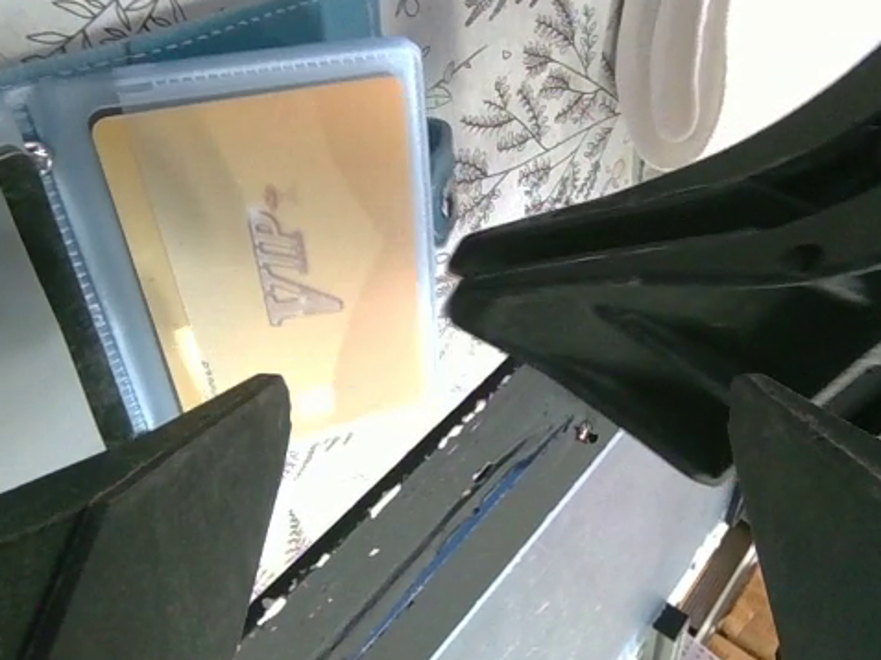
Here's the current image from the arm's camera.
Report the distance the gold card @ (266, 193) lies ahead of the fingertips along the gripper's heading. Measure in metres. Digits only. 0.029
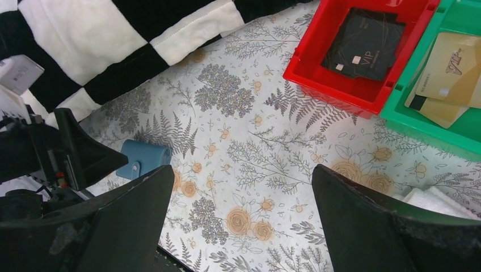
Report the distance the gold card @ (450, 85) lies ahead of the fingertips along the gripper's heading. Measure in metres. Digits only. 0.154
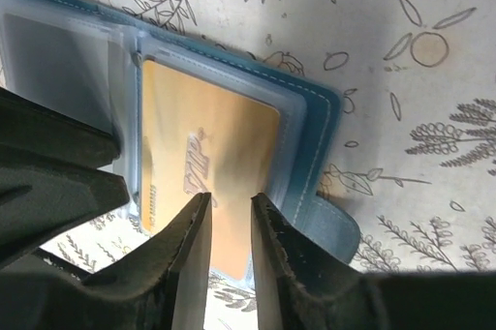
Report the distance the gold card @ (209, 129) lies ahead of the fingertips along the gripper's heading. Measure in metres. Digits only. 0.022
